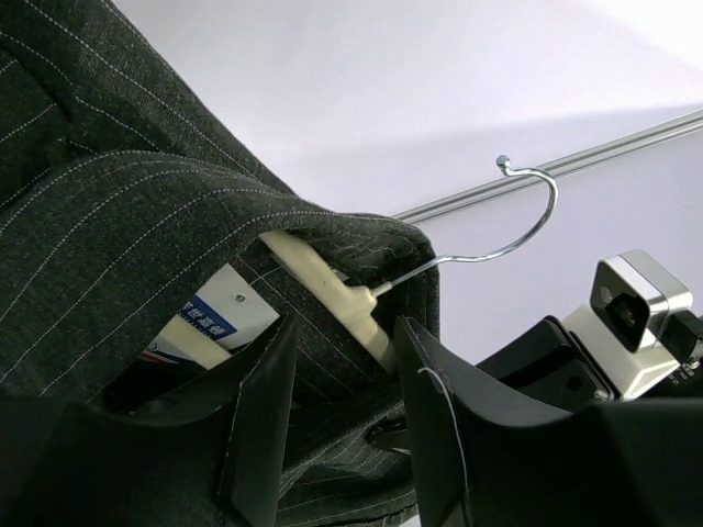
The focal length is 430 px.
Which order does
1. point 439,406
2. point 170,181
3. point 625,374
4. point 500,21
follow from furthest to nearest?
point 500,21 → point 625,374 → point 170,181 → point 439,406

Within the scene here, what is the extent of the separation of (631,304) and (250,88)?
55.1 centimetres

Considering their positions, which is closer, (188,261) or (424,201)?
(188,261)

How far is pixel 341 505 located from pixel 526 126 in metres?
0.782

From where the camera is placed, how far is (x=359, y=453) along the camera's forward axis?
0.239m

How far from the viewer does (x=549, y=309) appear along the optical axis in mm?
901

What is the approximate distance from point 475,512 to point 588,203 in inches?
39.67

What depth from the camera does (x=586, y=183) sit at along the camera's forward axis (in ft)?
3.059

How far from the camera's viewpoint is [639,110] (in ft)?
2.743

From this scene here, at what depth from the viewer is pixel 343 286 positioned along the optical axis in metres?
0.157

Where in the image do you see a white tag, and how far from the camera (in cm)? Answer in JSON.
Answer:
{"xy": [214, 318], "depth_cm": 15.9}

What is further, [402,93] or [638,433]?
[402,93]

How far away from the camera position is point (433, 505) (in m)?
0.090

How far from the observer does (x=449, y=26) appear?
1.835 feet

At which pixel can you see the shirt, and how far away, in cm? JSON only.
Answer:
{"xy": [132, 220], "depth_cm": 11.2}

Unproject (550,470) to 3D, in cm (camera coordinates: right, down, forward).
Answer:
(2.1, 2.2, 4.4)

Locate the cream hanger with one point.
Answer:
(330, 287)

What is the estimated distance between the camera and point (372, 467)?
25.3cm

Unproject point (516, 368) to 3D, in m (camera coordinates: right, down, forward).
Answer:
(0.099, 0.062, 0.251)

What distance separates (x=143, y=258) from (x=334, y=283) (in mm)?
65
